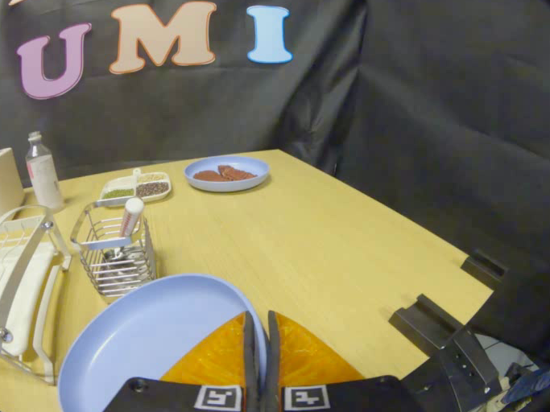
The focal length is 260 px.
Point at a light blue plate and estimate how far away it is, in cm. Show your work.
Location: (239, 162)
Opposite edges: (184, 173), (268, 173)
Size in the image = 268 - 184 = 84 px
Real size ~ 19.7 cm
Depth = focal length * real size / size in the image = 260 * 19.7 / 84 = 61.0 cm
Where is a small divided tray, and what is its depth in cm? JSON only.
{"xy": [150, 180], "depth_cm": 55.8}
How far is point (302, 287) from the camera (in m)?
0.310
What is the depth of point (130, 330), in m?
0.183
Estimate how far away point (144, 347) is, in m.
0.165
